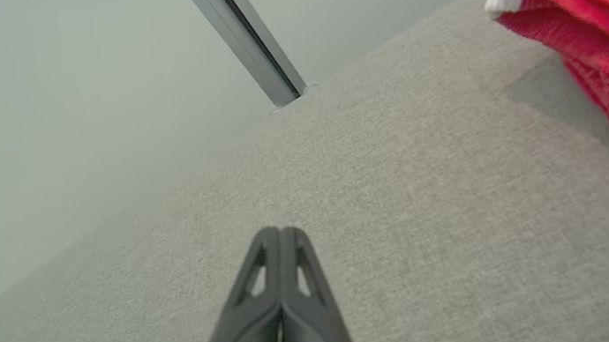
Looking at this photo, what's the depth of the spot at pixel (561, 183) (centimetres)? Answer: I'd estimate 19.1 centimetres.
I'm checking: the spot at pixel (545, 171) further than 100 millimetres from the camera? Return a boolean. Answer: True
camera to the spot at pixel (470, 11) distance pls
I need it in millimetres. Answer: Depth: 358 millimetres.
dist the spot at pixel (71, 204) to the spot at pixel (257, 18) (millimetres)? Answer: That's roughly 526 millimetres.
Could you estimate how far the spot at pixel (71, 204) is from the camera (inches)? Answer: Depth: 33.3 inches.
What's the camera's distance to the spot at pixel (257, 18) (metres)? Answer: The spot at pixel (257, 18) sits about 0.661 metres away.
